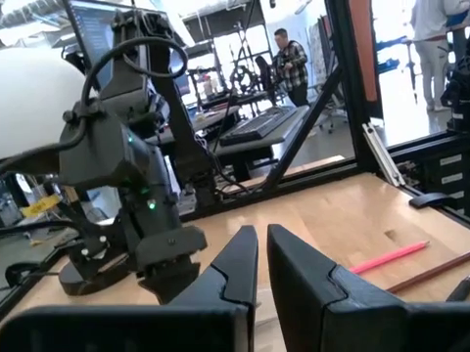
**Question:** If the gripper moves right in the camera's view, relative to the pink pencil @ <399, 253> is it heading toward it or away from it?
**Answer:** Toward it

**Question:** Suppose the image is cut in two down the middle and only the right piece is saved. Is the black pen @ <459, 294> in the saved piece?
**Answer:** Yes

